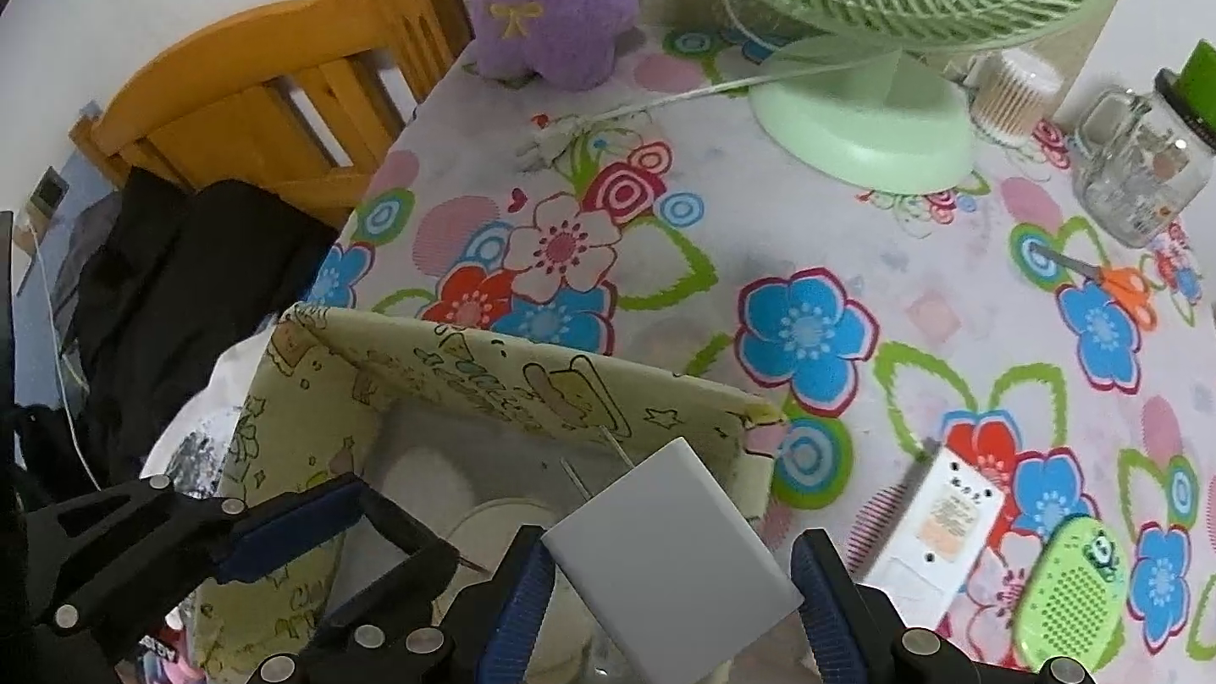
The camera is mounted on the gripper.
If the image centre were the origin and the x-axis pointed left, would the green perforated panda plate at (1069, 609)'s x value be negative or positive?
negative

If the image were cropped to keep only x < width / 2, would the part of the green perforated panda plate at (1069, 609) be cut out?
yes

